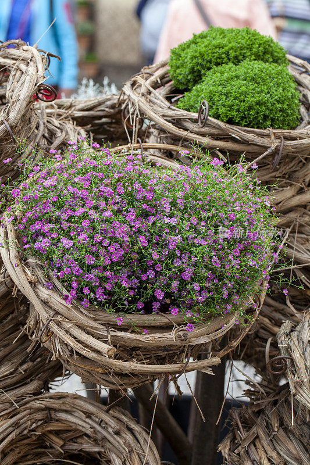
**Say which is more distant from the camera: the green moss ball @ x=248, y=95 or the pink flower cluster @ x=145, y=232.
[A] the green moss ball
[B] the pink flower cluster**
A

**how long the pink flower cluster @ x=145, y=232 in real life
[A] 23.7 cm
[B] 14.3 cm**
A

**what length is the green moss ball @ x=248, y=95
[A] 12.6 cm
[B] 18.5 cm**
A

